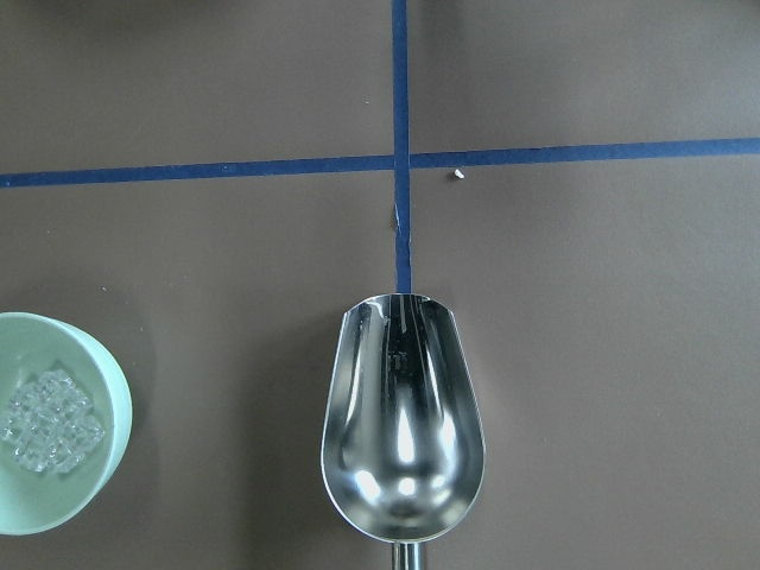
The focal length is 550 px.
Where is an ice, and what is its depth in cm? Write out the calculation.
Position in the image: (51, 428)
Opposite edges: (16, 390), (82, 461)
Size in pixels = √((82 - 16)² + (461 - 390)²) = 97 px
Real size ≈ 6.9 cm
Depth = focal length × real size / size in pixels = 550 × 6.9 / 97 = 39.1 cm
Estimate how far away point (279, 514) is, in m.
0.373
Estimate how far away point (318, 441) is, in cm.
37.2
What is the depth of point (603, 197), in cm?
35.7
